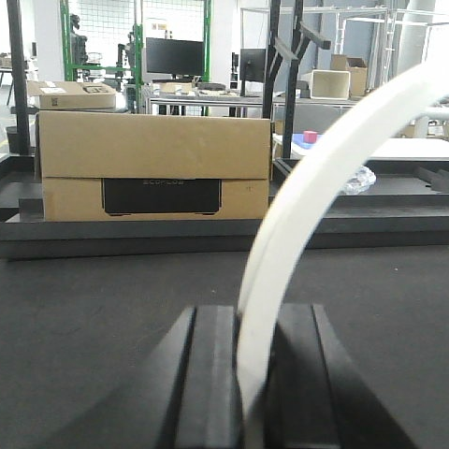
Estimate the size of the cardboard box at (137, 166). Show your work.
Actual size ≈ 44.3 cm
Edge pixels: (42, 166), (268, 166)
Size in pixels = 268 − 42 = 226 px
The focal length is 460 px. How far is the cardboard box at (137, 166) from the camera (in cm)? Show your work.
Depth = focal length × actual size ÷ size in pixels = 460 × 44.3 ÷ 226 = 90.2 cm
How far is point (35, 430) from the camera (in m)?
0.520
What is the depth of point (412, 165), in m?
1.992
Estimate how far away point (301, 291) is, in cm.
85.2
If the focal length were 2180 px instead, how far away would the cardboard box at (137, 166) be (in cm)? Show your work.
Depth = focal length × actual size ÷ size in pixels = 2180 × 44.3 ÷ 226 = 427.3 cm
